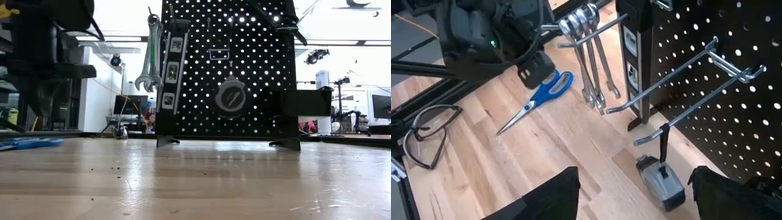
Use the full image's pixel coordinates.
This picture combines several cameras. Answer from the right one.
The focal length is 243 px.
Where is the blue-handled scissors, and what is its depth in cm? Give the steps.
Position in the image: (533, 97)
Endpoints: (512, 126), (570, 71)
Apparent size = sqrt((570 - 512)^2 + (126 - 71)^2) = 80 px
Actual size ≈ 16.9 cm
Distance from the camera = focal length * actual size / apparent size = 243 * 16.9 / 80 = 51.3 cm
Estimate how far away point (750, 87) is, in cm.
22.2
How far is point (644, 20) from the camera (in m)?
0.213
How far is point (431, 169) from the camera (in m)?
0.470
